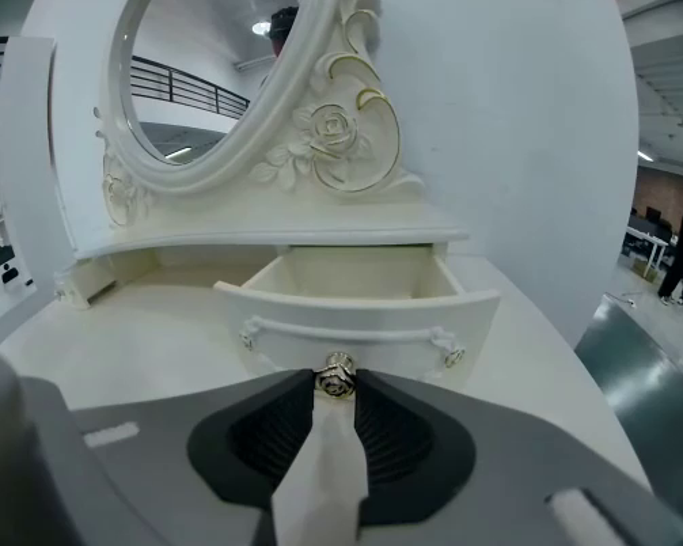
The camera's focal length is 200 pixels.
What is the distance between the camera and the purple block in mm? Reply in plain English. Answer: I don't see a purple block.
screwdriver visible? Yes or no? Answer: no
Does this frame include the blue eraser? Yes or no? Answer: no
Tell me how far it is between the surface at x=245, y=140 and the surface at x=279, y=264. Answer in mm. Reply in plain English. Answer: The distance separating the surface at x=245, y=140 and the surface at x=279, y=264 is roughly 200 millimetres.
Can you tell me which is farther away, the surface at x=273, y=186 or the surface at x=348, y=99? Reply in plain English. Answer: Depth comparison of the surface at x=273, y=186 and the surface at x=348, y=99: the farther is the surface at x=273, y=186.
